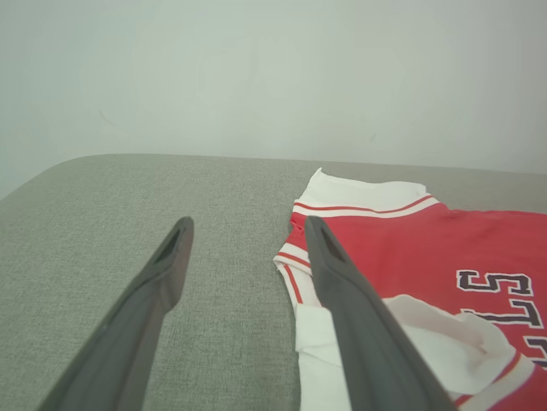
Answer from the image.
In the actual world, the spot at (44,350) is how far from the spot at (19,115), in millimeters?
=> About 627 millimeters.
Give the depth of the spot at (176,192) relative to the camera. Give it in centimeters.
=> About 33.2 centimeters.
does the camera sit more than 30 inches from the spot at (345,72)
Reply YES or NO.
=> NO.
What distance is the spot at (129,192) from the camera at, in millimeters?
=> About 328 millimeters.
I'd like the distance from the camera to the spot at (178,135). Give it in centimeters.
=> About 60.5 centimeters.
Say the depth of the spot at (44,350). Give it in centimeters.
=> About 16.3 centimeters.
